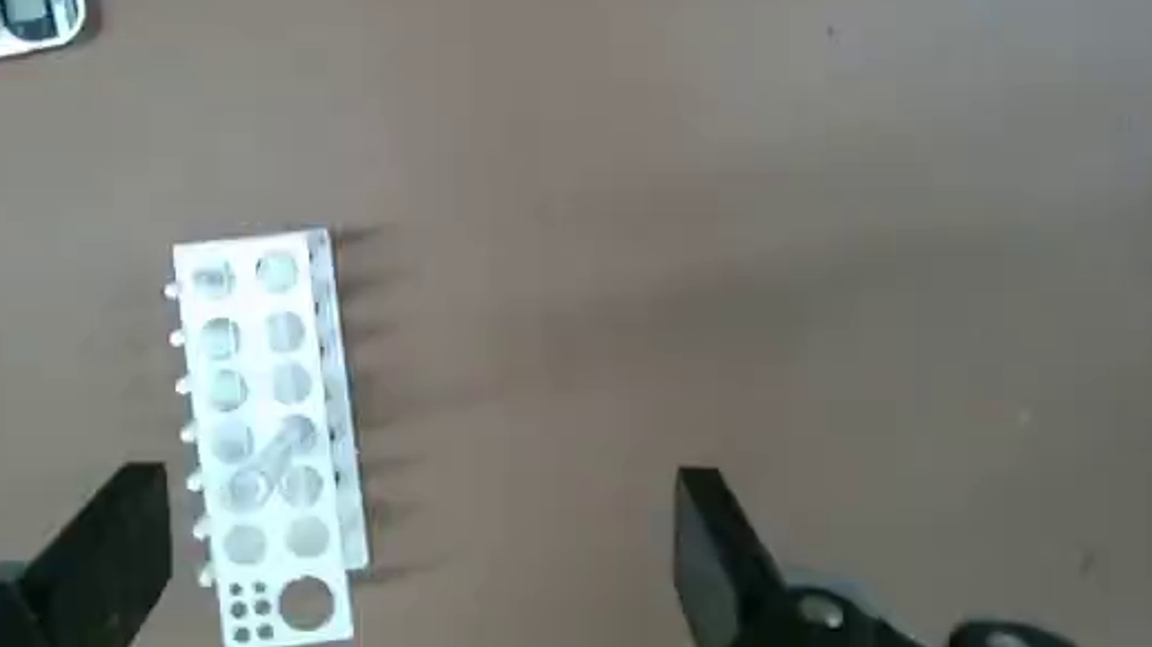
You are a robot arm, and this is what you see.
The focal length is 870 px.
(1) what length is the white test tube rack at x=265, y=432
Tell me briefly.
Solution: Around 0.225 m long.
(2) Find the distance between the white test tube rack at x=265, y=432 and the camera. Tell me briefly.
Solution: The camera is 0.465 m from the white test tube rack at x=265, y=432.
